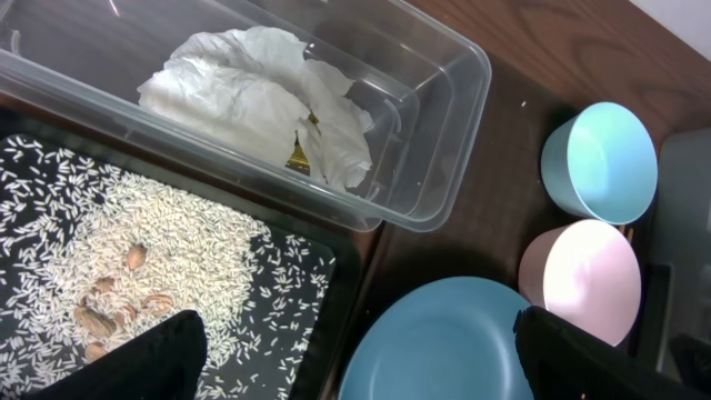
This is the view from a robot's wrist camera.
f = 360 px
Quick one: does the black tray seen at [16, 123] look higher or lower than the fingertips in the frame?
higher
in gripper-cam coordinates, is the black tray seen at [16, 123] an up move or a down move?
up
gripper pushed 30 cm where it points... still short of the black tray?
nope
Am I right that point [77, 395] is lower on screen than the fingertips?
yep
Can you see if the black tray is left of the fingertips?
yep
